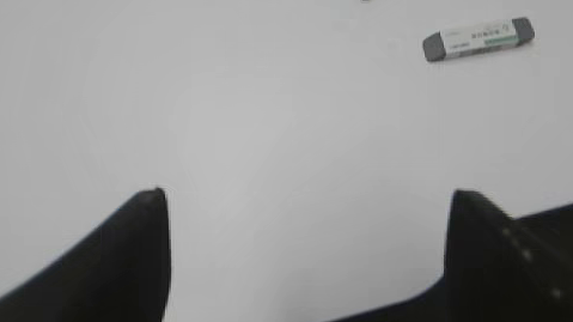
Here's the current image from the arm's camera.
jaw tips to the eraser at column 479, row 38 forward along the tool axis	24.0 centimeters
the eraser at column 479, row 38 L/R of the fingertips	Right
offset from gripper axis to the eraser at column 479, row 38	Right 10.8 centimeters, then down 3.2 centimeters
